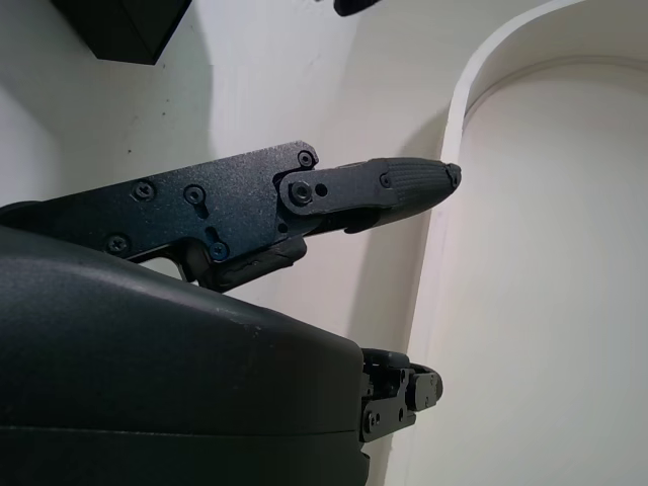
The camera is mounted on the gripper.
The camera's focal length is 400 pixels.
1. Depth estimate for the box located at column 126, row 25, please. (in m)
0.193 meters
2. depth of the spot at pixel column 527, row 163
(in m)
1.033 meters
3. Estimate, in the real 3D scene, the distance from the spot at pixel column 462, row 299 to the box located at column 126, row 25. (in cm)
85.7 centimeters
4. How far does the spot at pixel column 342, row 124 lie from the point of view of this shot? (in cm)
114.9 centimeters
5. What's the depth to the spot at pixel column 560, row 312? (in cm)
88.0 centimeters
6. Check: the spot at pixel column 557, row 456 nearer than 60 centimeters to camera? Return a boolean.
False
